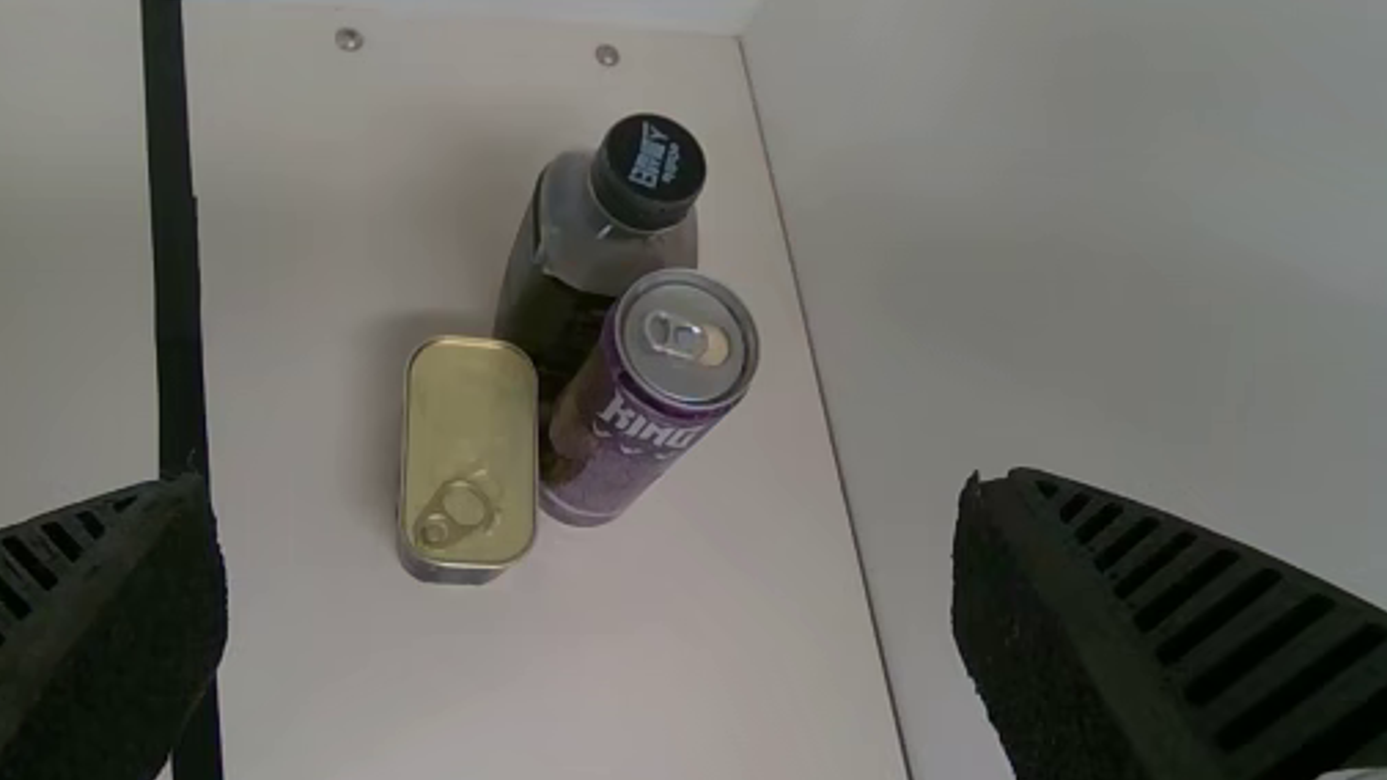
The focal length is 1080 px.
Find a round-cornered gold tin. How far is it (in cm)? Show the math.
Location: (468, 451)
Opposite edges: (462, 579), (476, 338)
Apparent span = √((476 - 462)² + (579 - 338)²) = 241 px
Physical span ≈ 10.4 cm
Depth = focal length · physical span / apparent span = 1080 · 10.4 / 241 = 46.6 cm
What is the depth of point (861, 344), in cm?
54.5
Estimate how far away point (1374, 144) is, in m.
0.299
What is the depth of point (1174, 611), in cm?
8.8
